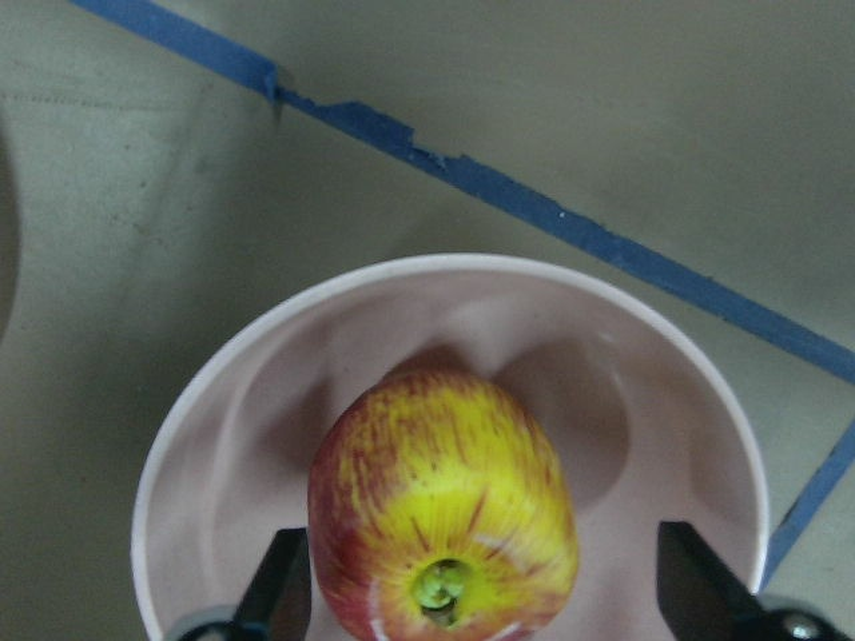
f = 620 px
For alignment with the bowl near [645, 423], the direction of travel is right.
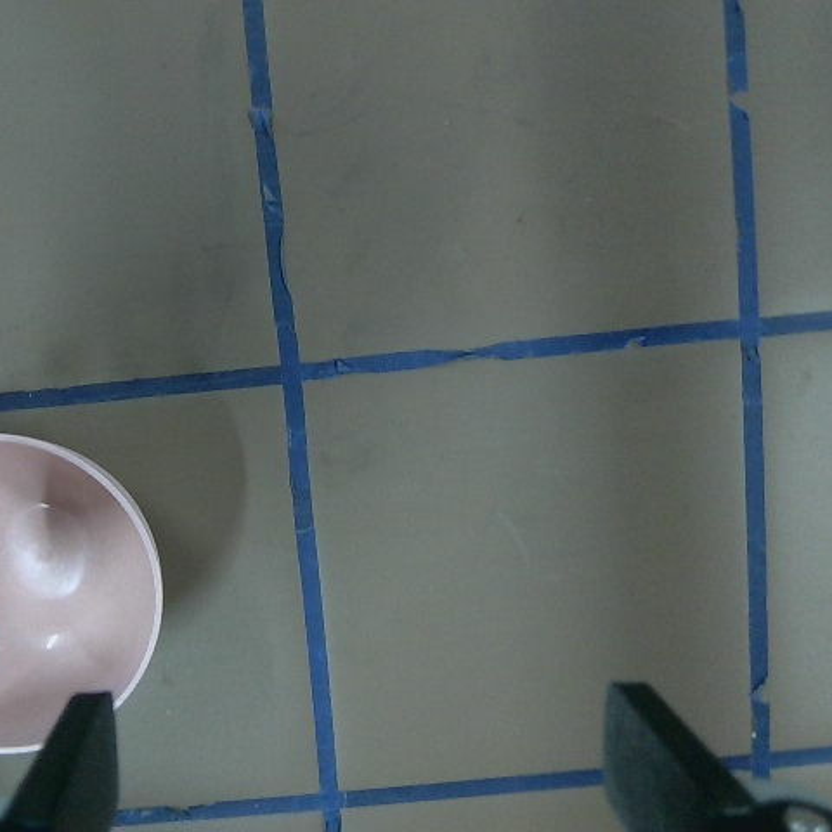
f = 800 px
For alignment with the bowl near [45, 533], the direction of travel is left.
